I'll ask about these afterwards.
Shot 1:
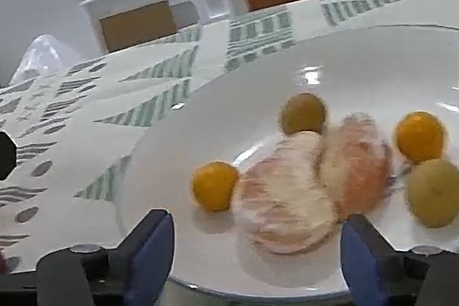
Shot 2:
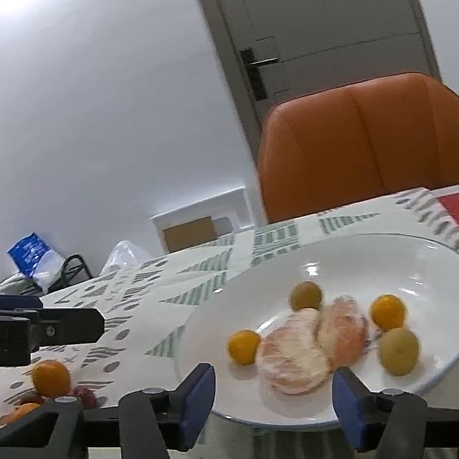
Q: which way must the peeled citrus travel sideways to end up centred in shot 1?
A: left
